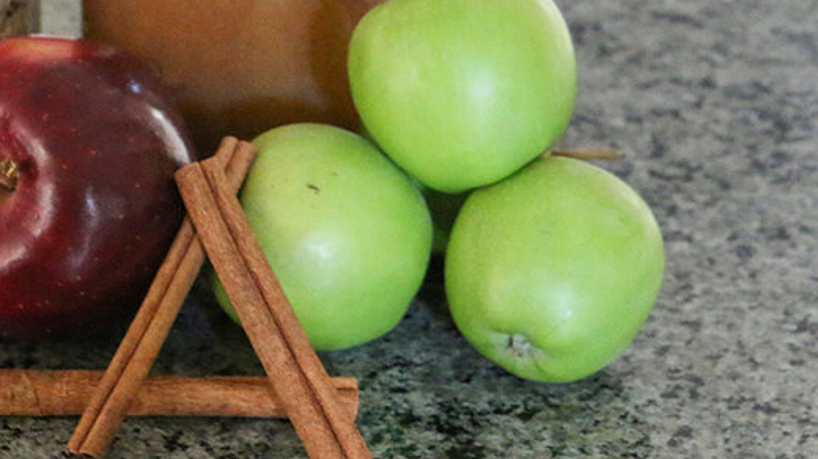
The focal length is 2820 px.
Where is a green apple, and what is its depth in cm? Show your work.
Location: (464, 76)
Edge pixels: (365, 128), (567, 24)
Apparent size = sqrt((567 - 365)^2 + (128 - 24)^2) = 227 px
Actual size: about 5.6 cm
Depth = focal length * actual size / apparent size = 2820 * 5.6 / 227 = 69.6 cm
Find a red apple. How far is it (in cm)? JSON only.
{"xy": [36, 184], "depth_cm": 67.9}
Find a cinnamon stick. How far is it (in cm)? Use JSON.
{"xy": [145, 398], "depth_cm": 68.0}
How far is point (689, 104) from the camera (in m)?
0.823
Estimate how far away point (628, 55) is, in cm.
85.6
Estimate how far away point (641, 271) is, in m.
0.677
